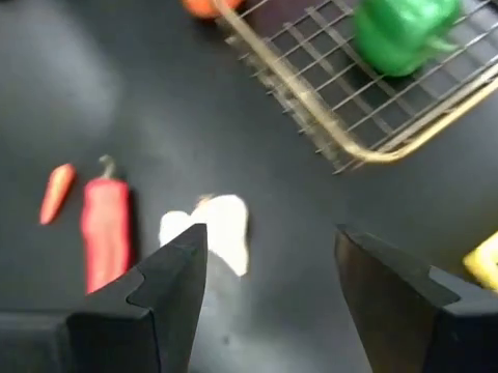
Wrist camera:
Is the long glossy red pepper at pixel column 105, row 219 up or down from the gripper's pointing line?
It's down in the gripper's frame.
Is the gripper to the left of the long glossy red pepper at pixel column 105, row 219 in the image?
No.
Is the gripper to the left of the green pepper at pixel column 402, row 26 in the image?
Yes.
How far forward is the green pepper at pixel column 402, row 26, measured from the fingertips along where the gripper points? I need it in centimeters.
18.9 cm or so.
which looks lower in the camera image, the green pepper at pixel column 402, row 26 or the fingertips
The fingertips are lower in the camera image.
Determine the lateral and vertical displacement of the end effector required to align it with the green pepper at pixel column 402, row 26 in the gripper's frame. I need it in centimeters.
Move 10.8 cm right and 7.9 cm up.
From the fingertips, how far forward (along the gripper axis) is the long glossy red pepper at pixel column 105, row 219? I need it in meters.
0.156 m more.
